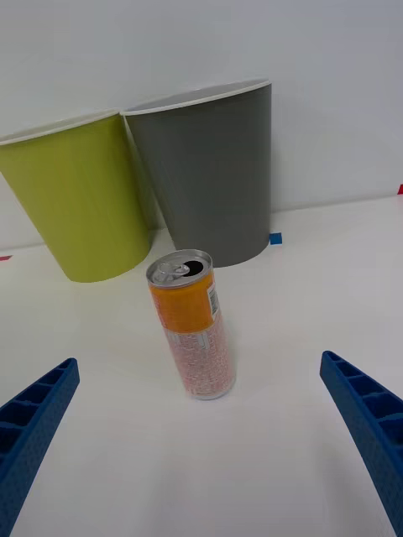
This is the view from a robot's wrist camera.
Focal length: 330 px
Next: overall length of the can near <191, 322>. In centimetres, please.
Looks like 13.7 centimetres.
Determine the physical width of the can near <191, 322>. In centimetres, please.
I'd say 4.8 centimetres.
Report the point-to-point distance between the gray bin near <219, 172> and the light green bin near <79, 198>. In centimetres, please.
It comes to 19.5 centimetres.
